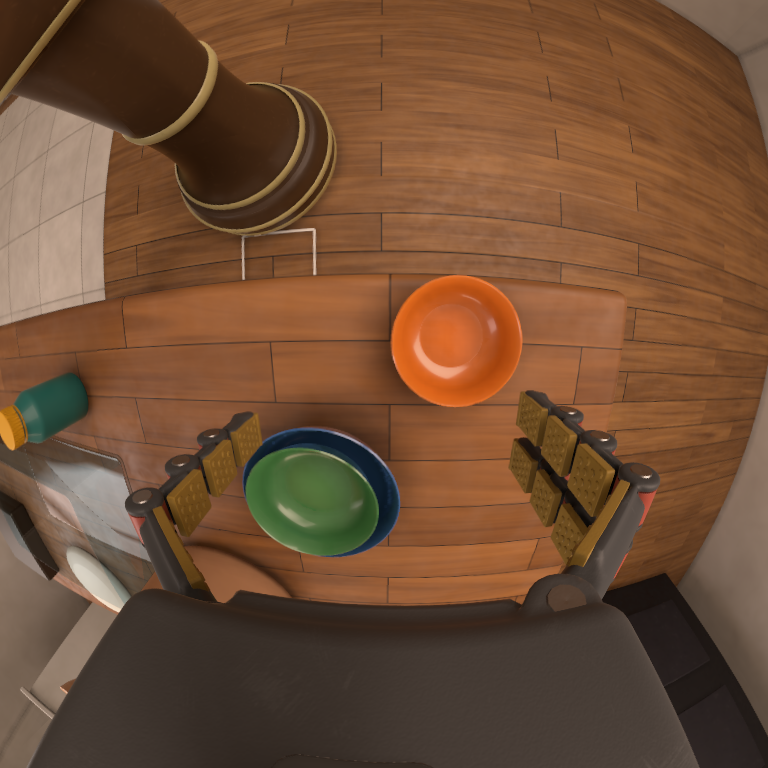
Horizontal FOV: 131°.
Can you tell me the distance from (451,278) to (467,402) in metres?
0.099

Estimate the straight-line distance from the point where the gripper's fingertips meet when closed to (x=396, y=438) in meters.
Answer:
0.159

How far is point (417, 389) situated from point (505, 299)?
9.9cm

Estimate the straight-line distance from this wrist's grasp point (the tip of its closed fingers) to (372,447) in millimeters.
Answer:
165

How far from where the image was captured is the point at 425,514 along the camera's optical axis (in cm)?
35.0

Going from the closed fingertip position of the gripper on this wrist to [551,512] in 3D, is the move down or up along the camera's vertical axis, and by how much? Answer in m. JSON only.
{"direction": "down", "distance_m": 0.029}

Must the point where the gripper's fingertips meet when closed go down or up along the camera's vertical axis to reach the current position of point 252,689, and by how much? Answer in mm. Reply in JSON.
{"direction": "down", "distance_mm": 16}

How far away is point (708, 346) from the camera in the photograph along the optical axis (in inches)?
41.61

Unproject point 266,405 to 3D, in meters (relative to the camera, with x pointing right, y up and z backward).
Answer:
(-0.116, -0.021, -0.318)

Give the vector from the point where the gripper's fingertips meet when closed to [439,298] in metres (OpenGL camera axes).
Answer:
(0.045, 0.095, -0.105)

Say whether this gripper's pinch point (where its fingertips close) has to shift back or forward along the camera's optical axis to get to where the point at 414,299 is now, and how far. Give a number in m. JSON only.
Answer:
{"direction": "forward", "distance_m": 0.085}

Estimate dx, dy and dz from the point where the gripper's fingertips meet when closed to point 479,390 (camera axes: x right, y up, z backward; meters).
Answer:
(0.078, 0.018, -0.106)

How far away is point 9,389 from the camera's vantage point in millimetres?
334

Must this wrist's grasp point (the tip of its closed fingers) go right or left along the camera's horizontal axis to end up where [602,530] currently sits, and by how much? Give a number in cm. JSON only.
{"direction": "right", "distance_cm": 4.9}

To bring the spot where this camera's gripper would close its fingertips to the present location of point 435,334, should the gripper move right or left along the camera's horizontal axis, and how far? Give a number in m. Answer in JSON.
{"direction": "right", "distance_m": 0.043}

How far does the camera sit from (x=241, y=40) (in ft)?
2.486

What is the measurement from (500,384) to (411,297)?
3.93 inches

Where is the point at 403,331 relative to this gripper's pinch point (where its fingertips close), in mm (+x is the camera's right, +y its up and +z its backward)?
(15, 67, -107)

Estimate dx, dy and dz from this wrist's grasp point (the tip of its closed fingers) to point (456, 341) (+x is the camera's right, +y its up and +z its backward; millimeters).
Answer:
(62, 61, -119)

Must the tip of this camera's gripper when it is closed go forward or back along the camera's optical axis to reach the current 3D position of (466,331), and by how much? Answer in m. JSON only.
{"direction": "forward", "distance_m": 0.116}
